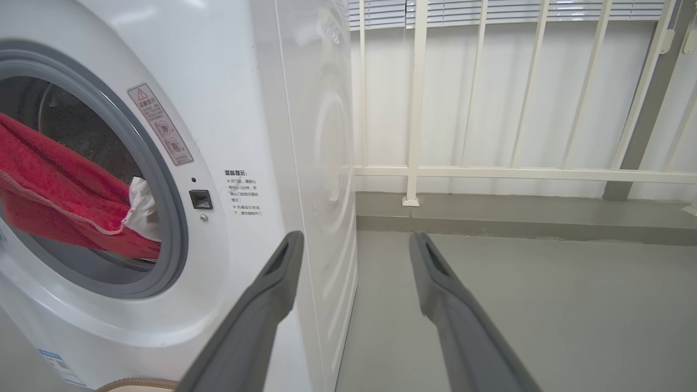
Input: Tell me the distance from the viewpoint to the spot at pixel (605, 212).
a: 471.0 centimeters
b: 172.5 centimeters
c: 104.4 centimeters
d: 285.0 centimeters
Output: c
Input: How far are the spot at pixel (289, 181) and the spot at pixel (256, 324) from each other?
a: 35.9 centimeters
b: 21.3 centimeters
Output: b
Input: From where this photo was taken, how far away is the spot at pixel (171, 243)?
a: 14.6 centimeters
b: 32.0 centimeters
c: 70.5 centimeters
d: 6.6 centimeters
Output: b
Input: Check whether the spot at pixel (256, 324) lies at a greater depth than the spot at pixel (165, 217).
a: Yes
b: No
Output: b
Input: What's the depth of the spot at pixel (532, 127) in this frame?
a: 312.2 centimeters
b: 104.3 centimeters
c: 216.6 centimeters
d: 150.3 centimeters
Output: b
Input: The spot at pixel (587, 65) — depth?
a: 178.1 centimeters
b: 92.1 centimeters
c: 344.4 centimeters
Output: b
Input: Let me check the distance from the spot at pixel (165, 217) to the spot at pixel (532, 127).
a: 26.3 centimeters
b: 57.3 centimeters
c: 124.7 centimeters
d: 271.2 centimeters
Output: c
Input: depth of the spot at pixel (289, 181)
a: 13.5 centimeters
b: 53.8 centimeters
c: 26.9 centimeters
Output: c
